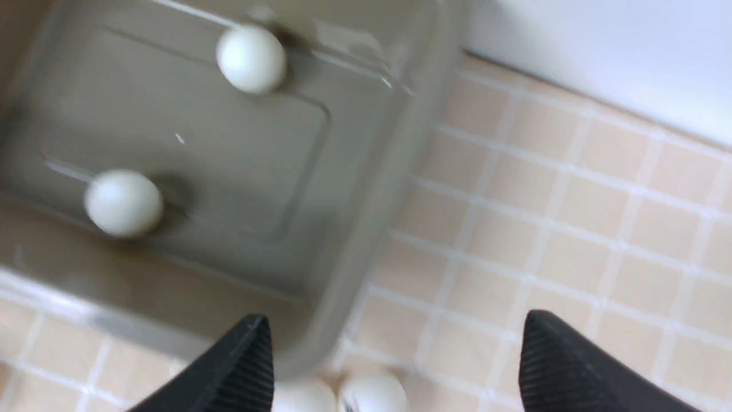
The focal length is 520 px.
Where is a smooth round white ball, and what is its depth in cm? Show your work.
Location: (123, 198)
Edge pixels: (124, 169), (124, 237)
Span in the image = 237 - 169 = 68 px
Physical span ≈ 4.0 cm
Depth = focal length × physical span / span in the image = 520 × 4.0 / 68 = 30.6 cm
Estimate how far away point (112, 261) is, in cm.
29.6
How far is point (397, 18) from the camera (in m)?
0.298
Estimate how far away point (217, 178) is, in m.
0.342
